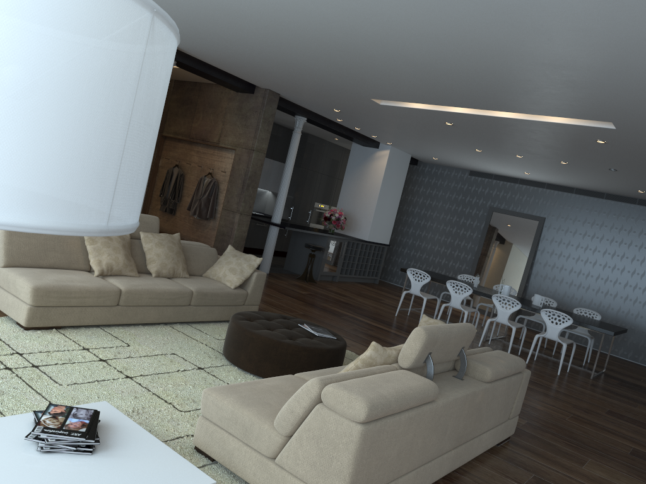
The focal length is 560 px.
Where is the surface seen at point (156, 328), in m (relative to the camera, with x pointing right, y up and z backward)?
(-1.52, -0.79, -5.11)

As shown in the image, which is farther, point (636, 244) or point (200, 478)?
point (636, 244)

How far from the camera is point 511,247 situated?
1180 centimetres

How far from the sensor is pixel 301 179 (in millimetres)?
13244

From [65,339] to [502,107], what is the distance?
4948 mm

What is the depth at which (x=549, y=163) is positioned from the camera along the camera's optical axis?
9.12 m

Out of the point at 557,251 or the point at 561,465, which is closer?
the point at 561,465

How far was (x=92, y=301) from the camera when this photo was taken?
458cm

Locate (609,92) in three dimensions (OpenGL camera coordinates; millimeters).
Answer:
(2455, 1286, -4801)

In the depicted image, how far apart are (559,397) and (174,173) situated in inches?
277

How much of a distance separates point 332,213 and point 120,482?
9377 millimetres

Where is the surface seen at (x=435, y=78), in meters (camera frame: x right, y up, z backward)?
(1.15, 1.67, -5.71)

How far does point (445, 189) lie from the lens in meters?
12.9

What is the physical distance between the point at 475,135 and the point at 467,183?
4.47 metres

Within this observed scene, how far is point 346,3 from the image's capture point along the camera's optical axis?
4.23m

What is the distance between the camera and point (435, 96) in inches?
254

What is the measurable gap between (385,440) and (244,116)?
7.07 meters

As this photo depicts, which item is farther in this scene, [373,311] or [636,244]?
[636,244]

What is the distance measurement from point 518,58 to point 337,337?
2.79 m

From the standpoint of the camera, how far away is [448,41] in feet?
14.9

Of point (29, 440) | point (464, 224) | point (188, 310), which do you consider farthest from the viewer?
point (464, 224)

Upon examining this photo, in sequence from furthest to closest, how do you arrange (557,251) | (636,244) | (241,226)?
1. (557,251)
2. (636,244)
3. (241,226)

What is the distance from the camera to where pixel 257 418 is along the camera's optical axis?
2.79m
